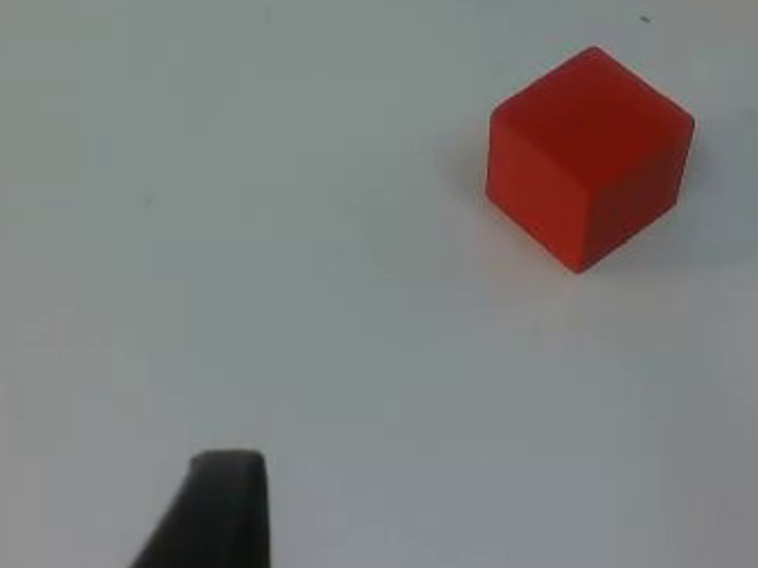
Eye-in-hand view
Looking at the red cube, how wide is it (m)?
Approx. 0.067 metres
